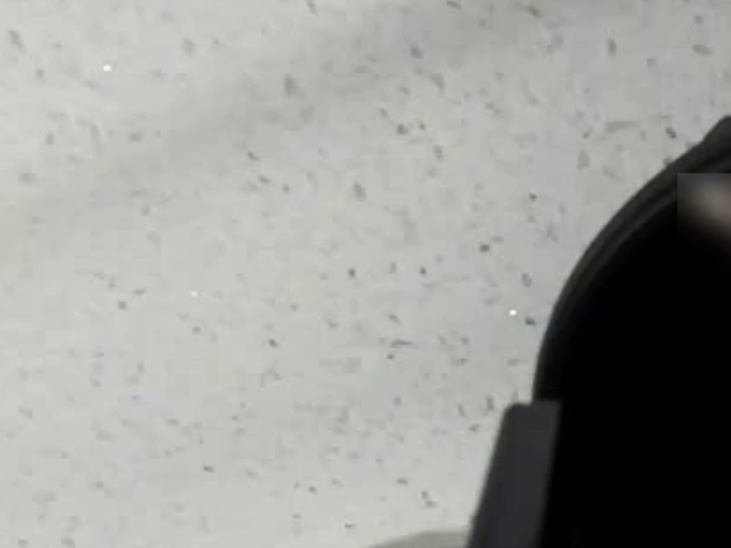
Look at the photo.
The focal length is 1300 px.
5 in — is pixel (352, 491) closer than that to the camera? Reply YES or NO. NO
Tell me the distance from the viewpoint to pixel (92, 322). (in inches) Pixel (92, 322) sits about 12 in away.
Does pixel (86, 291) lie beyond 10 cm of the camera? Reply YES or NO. YES
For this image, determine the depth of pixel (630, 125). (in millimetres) Around 244 mm.
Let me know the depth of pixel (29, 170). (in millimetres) 289 mm from the camera.
